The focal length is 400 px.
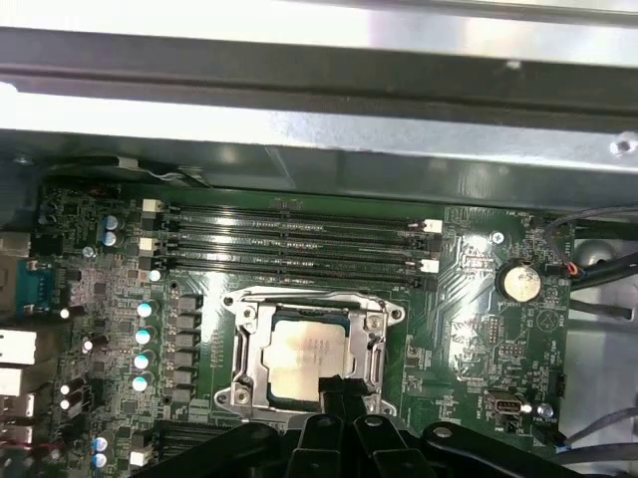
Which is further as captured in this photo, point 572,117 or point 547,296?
point 547,296

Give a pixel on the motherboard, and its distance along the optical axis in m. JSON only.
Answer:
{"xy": [469, 299], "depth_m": 0.220}

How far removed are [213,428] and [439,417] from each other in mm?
128

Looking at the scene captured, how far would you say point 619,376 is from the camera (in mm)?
233

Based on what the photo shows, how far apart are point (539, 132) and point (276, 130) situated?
4.8 centimetres

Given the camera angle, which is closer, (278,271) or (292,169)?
(292,169)

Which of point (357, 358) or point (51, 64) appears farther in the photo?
point (357, 358)

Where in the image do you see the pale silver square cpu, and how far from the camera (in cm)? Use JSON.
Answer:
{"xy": [304, 360], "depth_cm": 21.5}

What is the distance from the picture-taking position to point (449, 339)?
221 millimetres

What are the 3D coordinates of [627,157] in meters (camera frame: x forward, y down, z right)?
(0.072, -0.016, 0.057)

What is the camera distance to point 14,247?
0.200m

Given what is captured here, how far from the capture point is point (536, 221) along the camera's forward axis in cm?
21.9

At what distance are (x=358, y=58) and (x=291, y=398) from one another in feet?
0.619

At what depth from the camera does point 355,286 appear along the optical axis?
0.220 m

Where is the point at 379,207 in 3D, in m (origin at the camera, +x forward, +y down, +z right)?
(0.219, -0.020, 0.033)

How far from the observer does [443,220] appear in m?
0.220

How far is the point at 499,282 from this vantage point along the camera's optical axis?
21.8 cm

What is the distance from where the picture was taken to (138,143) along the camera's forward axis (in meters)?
0.153

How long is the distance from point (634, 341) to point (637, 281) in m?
0.036
